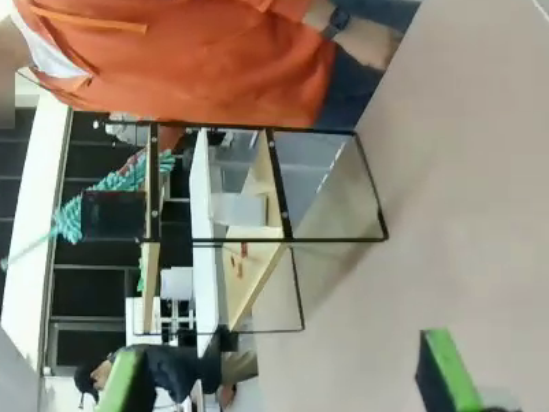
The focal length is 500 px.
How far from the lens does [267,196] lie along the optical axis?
737 millimetres

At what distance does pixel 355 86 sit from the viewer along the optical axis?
1015 mm

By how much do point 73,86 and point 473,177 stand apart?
30.36 inches

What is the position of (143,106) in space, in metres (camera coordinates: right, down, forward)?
(-0.260, -0.201, 0.945)

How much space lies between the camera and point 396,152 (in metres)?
0.69

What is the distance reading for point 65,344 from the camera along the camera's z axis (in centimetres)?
529.2

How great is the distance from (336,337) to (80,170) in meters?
5.79

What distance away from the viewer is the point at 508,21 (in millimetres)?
453

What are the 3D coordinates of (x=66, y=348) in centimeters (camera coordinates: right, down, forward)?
(-243.0, 169.3, 528.3)

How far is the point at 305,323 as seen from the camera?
102.2 centimetres

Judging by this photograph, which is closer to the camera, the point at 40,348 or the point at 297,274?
the point at 297,274

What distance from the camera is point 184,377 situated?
251.0 centimetres

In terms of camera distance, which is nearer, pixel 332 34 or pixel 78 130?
pixel 332 34

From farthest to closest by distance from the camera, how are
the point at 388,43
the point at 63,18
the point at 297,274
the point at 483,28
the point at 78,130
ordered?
1. the point at 78,130
2. the point at 297,274
3. the point at 388,43
4. the point at 63,18
5. the point at 483,28

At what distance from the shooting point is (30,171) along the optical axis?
5756 millimetres

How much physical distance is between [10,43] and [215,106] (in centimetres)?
44.4

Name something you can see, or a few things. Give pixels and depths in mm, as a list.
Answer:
- shelf (262, 206): 737 mm

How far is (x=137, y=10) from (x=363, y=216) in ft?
1.75
